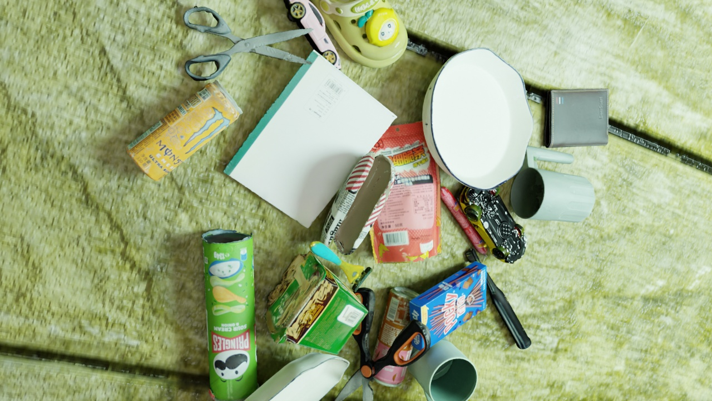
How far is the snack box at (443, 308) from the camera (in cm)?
80.5
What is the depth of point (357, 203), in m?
0.68
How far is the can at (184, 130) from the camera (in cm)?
66.3
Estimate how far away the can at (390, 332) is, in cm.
80.9
